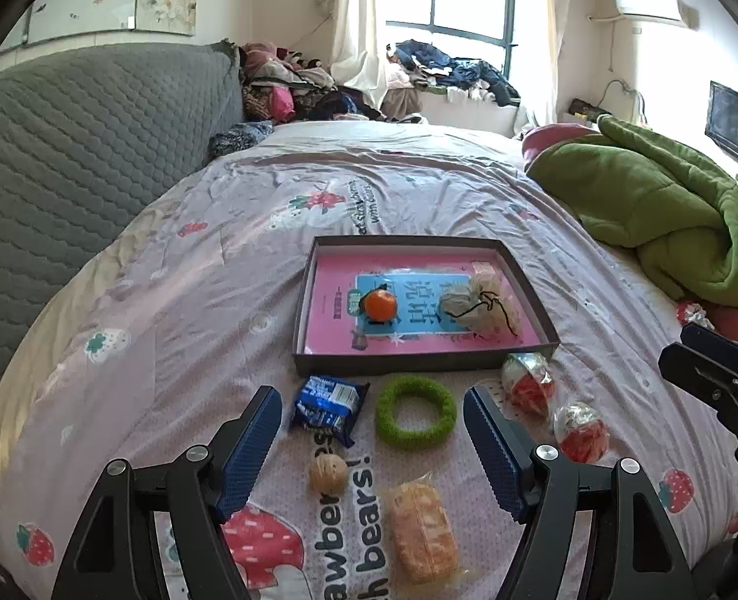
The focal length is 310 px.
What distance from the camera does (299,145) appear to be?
41.56 inches

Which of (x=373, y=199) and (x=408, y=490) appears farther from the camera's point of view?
(x=373, y=199)

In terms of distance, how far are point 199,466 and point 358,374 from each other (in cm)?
25.0

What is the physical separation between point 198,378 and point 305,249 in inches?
10.60

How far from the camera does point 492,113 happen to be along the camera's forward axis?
2362mm

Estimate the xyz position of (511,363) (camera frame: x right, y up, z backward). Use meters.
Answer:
(0.139, -0.061, -0.274)

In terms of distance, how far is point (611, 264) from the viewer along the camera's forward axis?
0.484m

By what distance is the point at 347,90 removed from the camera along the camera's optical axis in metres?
1.866

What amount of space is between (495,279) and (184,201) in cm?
70.6

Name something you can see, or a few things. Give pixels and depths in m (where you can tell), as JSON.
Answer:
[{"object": "orange ball", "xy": [380, 304], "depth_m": 0.355}, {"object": "tray", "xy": [303, 311], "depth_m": 0.359}, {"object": "green ring", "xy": [415, 418]}, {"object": "bed", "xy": [191, 316], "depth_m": 0.359}]

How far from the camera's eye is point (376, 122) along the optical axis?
144.4 centimetres

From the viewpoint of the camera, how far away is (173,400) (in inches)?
10.33

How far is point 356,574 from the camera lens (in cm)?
15.6

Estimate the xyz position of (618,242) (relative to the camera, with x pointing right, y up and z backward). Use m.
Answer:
(0.592, 0.144, -0.543)

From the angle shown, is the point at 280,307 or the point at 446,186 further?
the point at 446,186

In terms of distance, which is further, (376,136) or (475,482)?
(376,136)

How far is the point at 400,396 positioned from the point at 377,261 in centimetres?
23.4

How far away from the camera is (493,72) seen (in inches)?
86.82
